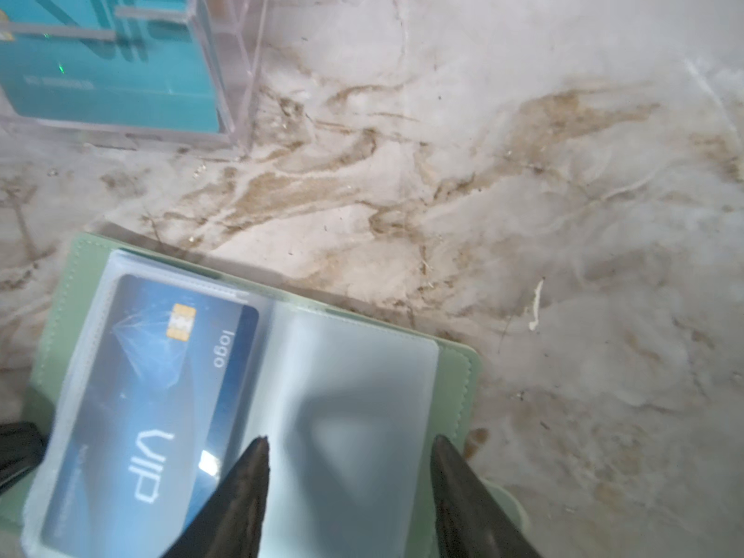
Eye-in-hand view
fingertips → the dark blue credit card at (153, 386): 6.9 centimeters.
